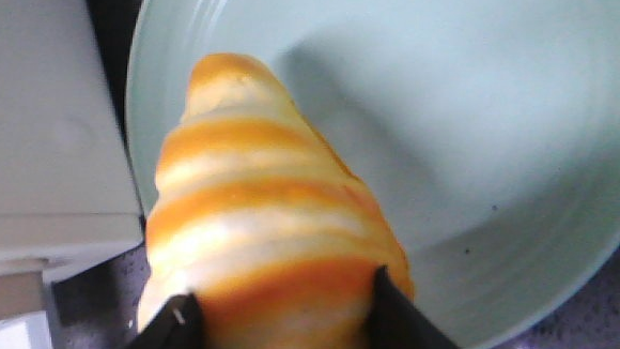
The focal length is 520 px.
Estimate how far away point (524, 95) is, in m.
0.164
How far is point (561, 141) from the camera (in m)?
0.155
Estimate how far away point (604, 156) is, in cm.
14.2
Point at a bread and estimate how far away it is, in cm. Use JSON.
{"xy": [264, 226], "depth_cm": 10.3}
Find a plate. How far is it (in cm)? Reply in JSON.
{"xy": [456, 66], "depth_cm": 17.8}
